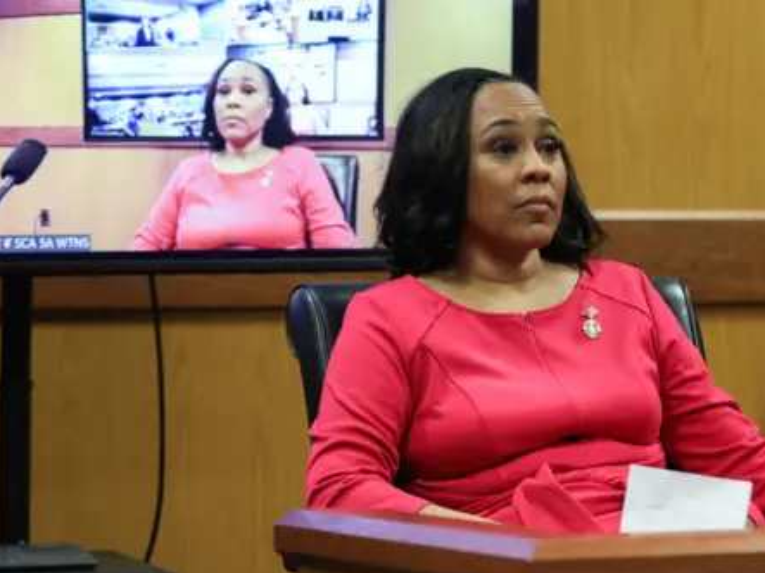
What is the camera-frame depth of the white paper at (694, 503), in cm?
307.4
